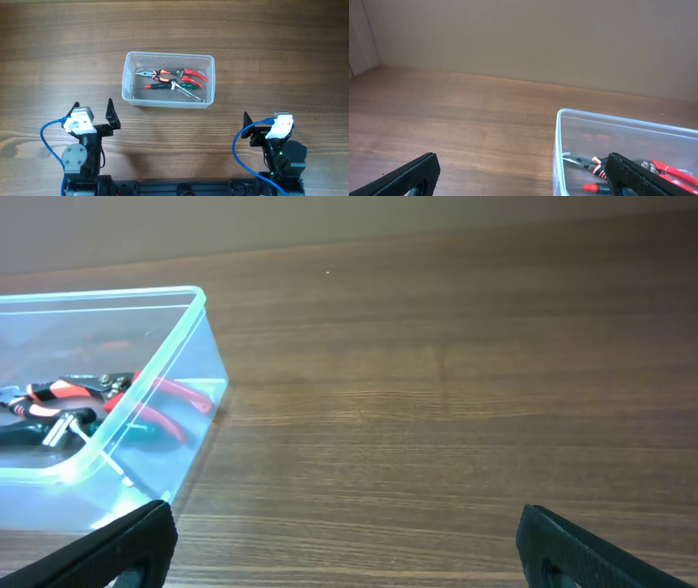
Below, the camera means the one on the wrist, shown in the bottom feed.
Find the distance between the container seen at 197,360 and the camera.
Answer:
29.9 centimeters
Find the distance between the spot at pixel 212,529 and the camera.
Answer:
24.6 centimeters
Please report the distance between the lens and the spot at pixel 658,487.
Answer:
23.4 centimeters
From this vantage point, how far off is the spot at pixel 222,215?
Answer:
56.2 centimeters
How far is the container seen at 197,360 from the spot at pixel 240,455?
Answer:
8.9 centimeters
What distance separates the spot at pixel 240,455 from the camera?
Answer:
29.0 centimeters
